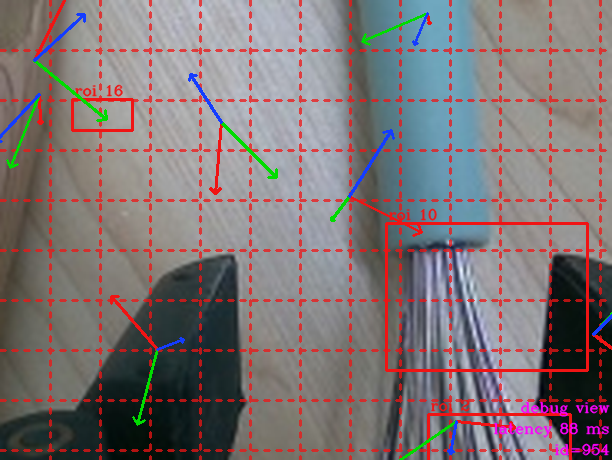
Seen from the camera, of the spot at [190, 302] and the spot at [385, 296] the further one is the spot at [385, 296].
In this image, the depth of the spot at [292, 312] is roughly 0.162 metres.
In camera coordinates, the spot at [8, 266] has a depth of 0.146 metres.
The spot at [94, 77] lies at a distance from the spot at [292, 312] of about 0.067 metres.
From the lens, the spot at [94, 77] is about 0.163 metres away.
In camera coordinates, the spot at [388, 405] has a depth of 0.161 metres.
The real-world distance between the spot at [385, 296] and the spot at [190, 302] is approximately 0.080 metres.
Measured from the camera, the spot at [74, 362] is 0.156 metres away.
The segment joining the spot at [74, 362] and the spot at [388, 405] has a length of 0.070 metres.
